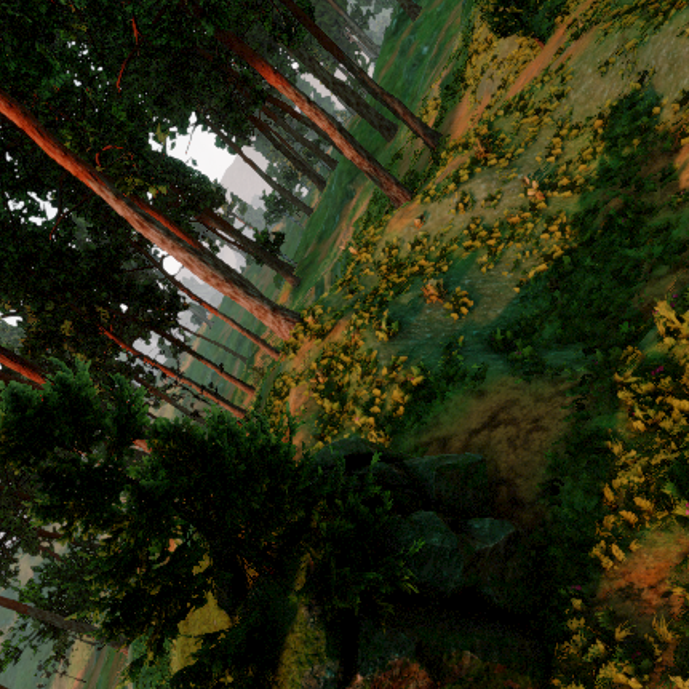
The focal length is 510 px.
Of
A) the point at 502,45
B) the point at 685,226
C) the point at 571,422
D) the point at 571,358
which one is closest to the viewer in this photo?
the point at 571,422

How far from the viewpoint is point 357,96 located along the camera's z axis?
1732 inches

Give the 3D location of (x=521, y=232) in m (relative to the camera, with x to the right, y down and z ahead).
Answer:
(4.84, -2.98, 14.34)

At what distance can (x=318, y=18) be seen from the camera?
276 ft

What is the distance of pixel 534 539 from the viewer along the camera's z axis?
24.1 feet

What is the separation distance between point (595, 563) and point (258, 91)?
41169mm

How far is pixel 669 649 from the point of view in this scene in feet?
17.0

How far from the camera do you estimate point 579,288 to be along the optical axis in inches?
476

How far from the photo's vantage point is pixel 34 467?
4.49 meters

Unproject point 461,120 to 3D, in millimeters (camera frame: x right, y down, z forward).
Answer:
(5639, -10677, 25878)

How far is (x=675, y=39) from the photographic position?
1277cm

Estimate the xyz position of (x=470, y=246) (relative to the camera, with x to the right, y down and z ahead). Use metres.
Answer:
(3.69, -2.78, 15.31)

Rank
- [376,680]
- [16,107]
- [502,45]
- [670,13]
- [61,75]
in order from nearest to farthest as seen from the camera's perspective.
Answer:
[376,680] < [670,13] < [16,107] < [61,75] < [502,45]

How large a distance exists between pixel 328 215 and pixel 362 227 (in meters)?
18.0

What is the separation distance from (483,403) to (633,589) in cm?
471

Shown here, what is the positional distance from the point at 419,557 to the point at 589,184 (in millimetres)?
12046

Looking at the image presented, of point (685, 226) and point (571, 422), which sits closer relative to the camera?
point (571, 422)

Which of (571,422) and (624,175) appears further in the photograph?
(624,175)

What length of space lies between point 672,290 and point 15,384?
34.3 feet

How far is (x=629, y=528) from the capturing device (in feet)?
21.0

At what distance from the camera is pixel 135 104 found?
40.0m

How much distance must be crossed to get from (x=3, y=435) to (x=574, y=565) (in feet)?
22.3

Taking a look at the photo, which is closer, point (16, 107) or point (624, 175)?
point (624, 175)
